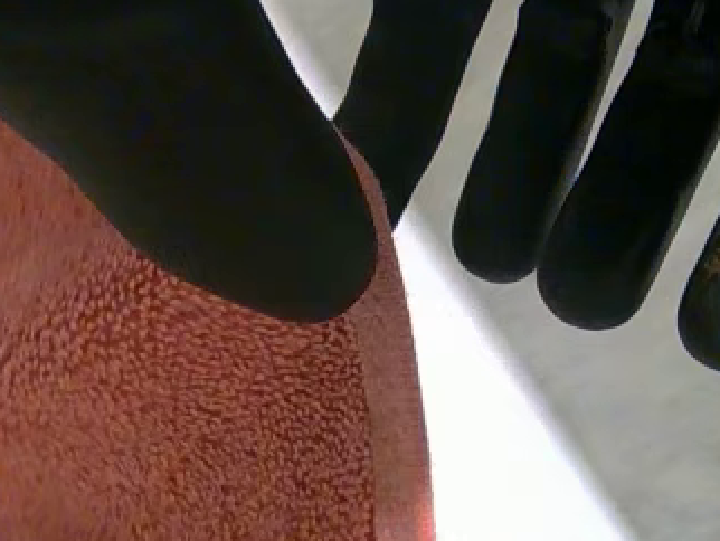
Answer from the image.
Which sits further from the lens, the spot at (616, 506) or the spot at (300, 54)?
The spot at (300, 54), I'd say.
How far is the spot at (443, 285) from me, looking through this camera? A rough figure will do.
721mm or so.
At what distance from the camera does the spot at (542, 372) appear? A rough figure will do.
About 706mm.
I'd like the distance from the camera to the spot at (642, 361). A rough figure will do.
Looks like 661mm.
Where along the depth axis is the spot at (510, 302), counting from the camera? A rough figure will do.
Maybe 716mm.
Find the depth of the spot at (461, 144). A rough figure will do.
The camera is 725mm from the spot at (461, 144).
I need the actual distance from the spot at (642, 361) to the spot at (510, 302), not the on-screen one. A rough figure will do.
Just about 118mm.
